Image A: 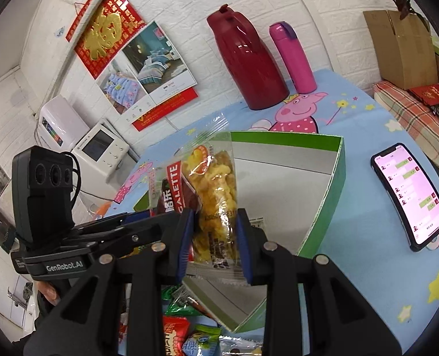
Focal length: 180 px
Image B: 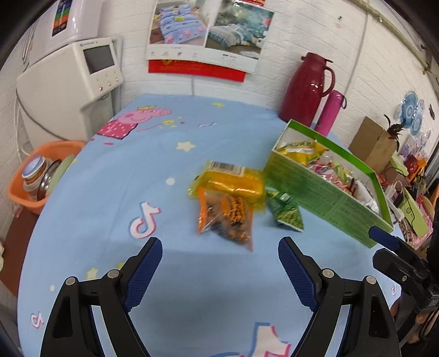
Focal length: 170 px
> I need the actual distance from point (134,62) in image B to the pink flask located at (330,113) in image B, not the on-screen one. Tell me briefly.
Somewhere around 75.8 cm.
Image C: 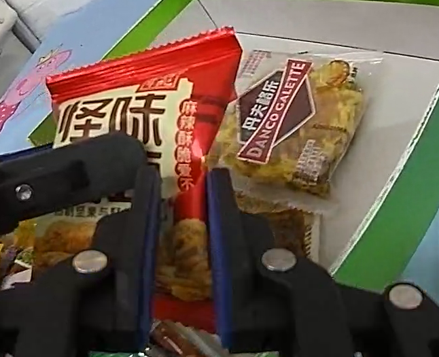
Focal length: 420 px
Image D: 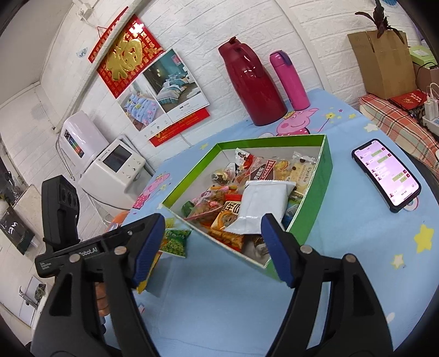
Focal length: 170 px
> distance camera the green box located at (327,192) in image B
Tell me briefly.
Looks like 22.0 cm.
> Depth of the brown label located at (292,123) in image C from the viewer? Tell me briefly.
23.3 cm.
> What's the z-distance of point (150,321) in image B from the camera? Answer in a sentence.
Its depth is about 12.2 cm.
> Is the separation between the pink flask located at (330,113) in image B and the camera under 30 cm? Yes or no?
No.
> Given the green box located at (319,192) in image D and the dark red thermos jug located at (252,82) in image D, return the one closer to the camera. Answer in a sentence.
The green box is closer.
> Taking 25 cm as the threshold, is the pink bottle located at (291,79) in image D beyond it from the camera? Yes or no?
Yes.
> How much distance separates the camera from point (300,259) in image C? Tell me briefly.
Around 8.7 cm.
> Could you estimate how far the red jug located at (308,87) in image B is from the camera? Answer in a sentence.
The camera is 43.6 cm from the red jug located at (308,87) in image B.
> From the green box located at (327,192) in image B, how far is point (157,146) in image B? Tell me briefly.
About 31.2 cm, straight-line.
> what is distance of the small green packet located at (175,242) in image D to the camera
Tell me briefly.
Depth: 29.6 cm.
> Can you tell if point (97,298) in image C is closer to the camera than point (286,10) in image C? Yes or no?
Yes.
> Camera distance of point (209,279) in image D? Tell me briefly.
About 22.2 cm.
